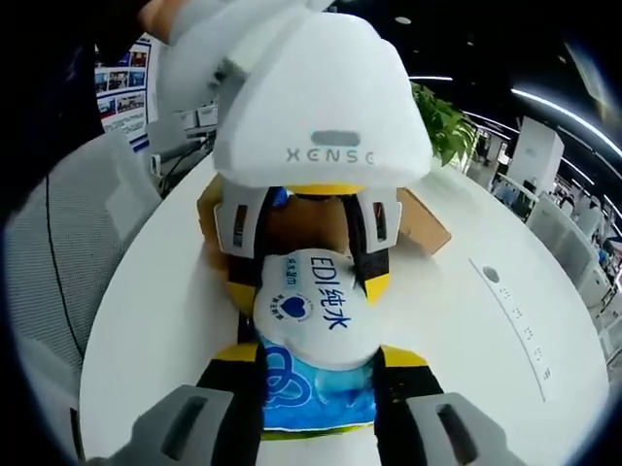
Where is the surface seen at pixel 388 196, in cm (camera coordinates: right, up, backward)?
(3.9, 3.0, -11.1)

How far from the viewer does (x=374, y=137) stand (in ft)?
0.12

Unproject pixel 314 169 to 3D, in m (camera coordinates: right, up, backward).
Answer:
(-0.001, 0.017, -0.040)

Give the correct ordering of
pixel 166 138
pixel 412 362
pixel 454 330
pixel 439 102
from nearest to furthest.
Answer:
pixel 412 362, pixel 454 330, pixel 439 102, pixel 166 138

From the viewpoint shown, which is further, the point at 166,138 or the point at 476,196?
the point at 166,138

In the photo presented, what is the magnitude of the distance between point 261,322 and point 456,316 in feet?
0.73

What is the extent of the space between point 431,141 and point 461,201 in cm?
19.9

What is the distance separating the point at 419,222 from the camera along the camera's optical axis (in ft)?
0.70

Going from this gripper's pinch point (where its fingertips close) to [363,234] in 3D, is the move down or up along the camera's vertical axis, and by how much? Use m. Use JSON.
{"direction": "up", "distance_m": 0.064}

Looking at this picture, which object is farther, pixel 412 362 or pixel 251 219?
pixel 251 219

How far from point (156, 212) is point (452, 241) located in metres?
0.56

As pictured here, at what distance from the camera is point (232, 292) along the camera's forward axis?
0.448ft

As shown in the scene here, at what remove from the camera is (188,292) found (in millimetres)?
188

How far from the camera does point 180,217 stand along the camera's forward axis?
0.29 m

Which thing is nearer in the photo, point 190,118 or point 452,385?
point 452,385

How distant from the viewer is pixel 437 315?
202mm

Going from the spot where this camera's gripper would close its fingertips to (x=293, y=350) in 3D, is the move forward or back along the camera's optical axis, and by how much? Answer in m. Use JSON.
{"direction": "back", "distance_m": 0.037}

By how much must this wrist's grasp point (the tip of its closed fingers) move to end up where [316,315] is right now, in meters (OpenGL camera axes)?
(-0.014, 0.020, 0.022)

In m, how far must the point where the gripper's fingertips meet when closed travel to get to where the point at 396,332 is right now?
0.09

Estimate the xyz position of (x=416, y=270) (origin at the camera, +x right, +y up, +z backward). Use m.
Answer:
(0.129, -0.029, -0.255)

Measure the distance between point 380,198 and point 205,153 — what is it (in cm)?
231.3

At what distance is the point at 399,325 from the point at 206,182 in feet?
1.55

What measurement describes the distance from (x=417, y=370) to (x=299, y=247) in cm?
16.4

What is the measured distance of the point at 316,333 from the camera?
9.7cm

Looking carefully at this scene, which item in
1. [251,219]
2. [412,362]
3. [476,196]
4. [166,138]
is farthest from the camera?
[166,138]

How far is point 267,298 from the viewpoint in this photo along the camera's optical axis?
0.12 m

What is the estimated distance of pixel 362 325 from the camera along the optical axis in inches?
4.12
